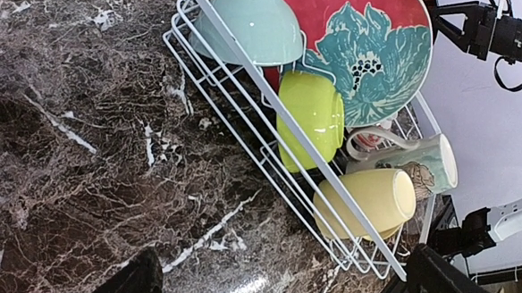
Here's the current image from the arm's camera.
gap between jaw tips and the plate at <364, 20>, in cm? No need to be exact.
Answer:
~30 cm
